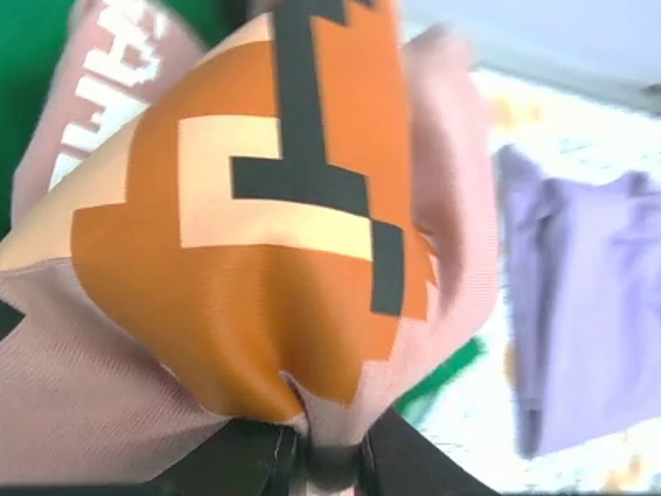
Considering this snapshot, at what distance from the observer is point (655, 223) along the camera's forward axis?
594 mm

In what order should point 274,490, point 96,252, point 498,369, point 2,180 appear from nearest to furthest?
1. point 274,490
2. point 96,252
3. point 2,180
4. point 498,369

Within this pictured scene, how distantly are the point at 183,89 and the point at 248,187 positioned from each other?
22 millimetres

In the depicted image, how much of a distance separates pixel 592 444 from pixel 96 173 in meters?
0.576

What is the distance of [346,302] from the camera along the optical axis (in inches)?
3.76

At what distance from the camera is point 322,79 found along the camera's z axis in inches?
4.27

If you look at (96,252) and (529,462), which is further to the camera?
(529,462)

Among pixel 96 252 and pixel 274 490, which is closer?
pixel 274 490

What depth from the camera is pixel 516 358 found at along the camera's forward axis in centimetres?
51.0

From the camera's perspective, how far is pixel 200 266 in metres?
0.094

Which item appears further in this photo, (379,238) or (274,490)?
(379,238)

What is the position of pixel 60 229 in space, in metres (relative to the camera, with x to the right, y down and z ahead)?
(-0.042, -0.003, 0.100)

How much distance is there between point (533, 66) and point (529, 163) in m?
0.102

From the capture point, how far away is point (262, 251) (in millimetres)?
94

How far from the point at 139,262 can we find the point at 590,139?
58.7cm

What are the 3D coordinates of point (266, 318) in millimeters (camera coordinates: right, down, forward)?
(-10, 11, 96)

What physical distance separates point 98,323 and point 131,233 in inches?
0.76

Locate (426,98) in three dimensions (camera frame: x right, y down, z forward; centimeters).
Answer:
(1.9, -2.9, 12.8)

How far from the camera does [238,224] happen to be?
0.310 ft

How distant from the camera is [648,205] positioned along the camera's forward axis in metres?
0.604

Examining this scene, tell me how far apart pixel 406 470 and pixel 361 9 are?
0.082m

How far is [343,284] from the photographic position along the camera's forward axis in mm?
96

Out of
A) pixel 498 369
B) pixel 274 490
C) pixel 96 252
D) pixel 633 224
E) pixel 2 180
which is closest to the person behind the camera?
pixel 274 490
